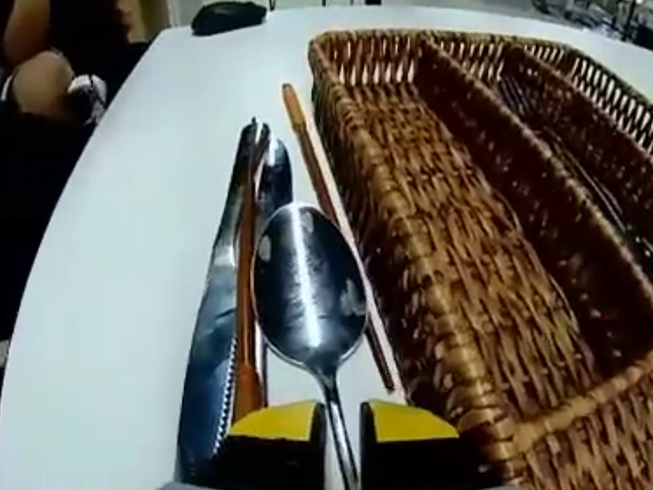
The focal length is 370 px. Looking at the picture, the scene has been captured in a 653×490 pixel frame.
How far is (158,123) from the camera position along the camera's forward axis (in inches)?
10.04

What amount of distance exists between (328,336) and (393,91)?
0.198 meters

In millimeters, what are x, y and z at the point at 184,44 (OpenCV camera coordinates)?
(-176, -244, 381)

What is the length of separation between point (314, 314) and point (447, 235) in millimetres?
74

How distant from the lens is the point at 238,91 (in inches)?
10.97

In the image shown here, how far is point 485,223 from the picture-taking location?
168 mm

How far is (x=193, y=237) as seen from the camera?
0.582 feet

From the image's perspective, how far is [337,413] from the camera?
0.393 ft

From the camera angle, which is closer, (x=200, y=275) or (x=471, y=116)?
(x=200, y=275)

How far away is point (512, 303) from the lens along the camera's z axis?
13.9cm

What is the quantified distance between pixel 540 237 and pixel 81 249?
0.238 m

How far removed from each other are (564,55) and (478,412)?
0.332 metres

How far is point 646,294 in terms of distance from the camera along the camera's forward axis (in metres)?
0.093

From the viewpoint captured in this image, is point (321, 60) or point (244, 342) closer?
point (244, 342)

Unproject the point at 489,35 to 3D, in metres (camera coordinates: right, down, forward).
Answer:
(0.129, -0.167, 0.240)

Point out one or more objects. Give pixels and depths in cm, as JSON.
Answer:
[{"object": "knife", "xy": [216, 336], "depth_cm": 14.0}, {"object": "basket", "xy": [580, 266], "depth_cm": 12.9}, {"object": "spoon", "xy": [312, 298], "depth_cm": 13.5}, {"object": "white table", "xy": [116, 284], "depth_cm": 15.9}, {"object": "long brown stick", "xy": [310, 161], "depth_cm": 20.8}]

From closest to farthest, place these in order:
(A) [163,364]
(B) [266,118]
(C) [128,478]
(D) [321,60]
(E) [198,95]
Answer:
(C) [128,478]
(A) [163,364]
(D) [321,60]
(B) [266,118]
(E) [198,95]

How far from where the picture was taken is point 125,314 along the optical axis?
0.148m
